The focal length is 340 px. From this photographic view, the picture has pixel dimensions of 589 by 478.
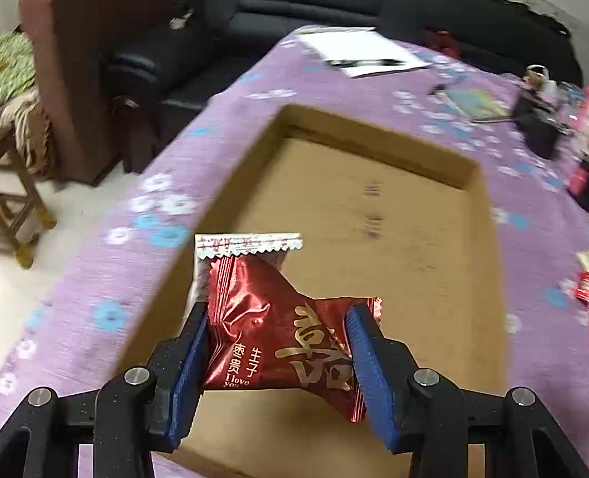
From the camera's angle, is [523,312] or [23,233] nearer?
[523,312]

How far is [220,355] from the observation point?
0.321ft

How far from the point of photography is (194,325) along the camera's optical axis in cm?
9.9

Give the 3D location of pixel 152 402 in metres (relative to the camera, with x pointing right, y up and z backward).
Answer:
(-0.033, -0.039, -0.069)

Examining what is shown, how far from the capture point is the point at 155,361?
0.269ft

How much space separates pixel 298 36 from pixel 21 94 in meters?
1.384

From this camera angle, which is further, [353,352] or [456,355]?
[456,355]

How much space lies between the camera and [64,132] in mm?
1043

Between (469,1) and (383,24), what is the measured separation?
0.430 m

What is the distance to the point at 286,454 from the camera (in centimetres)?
15.7

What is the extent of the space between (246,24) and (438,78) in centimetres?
107.3

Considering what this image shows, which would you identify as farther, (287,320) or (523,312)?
(523,312)

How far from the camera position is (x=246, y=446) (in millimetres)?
158

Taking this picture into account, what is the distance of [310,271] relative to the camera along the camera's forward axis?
0.234 m

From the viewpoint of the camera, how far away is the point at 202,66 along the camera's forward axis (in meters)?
1.182

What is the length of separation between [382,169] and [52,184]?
1534mm

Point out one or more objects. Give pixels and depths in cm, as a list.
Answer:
- white crimped wrapper (249, 242): 11.9 cm
- dark red snack packet (285, 346): 10.1 cm
- cardboard tray (474, 172): 29.4 cm

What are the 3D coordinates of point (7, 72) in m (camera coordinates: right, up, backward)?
(-1.560, 0.888, -1.188)
